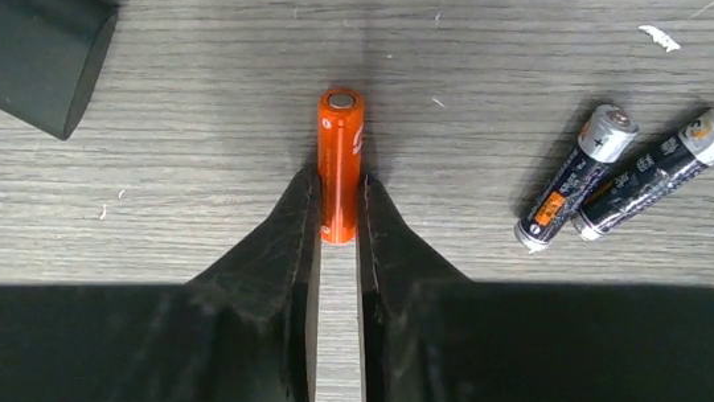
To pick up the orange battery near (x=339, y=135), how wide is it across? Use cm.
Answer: 1.0 centimetres
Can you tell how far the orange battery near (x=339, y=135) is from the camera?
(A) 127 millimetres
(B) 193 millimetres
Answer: (A) 127 millimetres
